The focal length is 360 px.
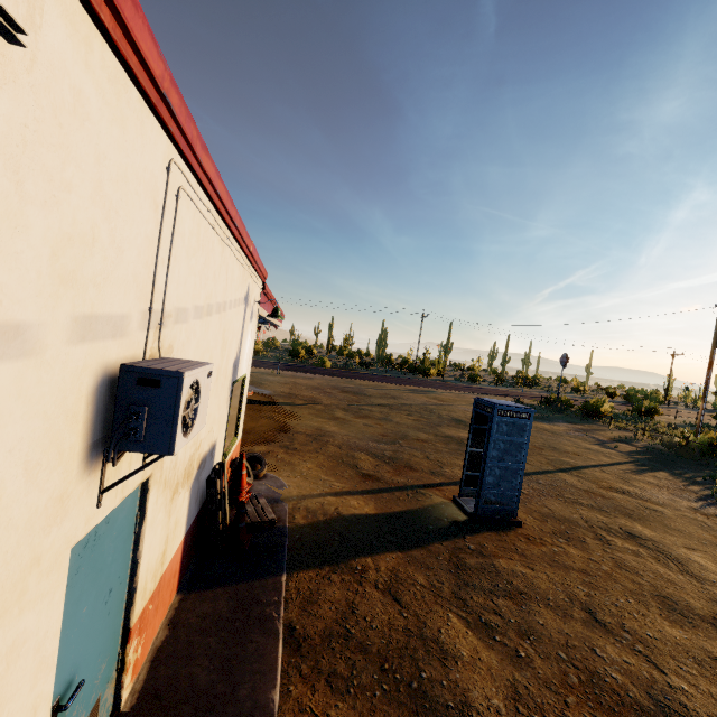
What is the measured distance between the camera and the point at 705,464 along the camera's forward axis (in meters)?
17.4

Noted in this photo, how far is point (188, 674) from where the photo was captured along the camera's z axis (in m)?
3.64

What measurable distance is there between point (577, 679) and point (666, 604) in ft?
10.2

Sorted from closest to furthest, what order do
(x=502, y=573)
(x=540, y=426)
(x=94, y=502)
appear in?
(x=94, y=502)
(x=502, y=573)
(x=540, y=426)

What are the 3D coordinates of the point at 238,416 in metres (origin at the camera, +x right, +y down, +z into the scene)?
(-2.80, 1.34, 8.34)

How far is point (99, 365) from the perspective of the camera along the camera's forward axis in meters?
2.04

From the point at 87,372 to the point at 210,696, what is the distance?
3539mm

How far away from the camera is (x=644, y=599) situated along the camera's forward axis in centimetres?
610

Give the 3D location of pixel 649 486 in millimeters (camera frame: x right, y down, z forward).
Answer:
(10263, 4529, 12656)

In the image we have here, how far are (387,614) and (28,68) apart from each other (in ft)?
19.7

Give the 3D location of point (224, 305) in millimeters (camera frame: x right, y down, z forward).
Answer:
(-1898, -754, 5082)

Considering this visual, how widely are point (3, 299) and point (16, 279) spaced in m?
0.10

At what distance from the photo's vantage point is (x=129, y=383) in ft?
7.20

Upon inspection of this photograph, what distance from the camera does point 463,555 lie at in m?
6.66

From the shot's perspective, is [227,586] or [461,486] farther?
[461,486]

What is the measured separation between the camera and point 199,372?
102 inches

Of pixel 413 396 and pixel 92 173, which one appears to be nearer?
pixel 92 173

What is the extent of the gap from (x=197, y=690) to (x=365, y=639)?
1908mm

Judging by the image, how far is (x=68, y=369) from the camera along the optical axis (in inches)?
69.6

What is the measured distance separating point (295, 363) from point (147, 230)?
39.1m

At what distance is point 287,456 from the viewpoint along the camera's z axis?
1057 cm

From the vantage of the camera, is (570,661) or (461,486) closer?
(570,661)

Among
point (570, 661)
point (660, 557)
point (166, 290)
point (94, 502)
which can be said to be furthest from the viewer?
point (660, 557)
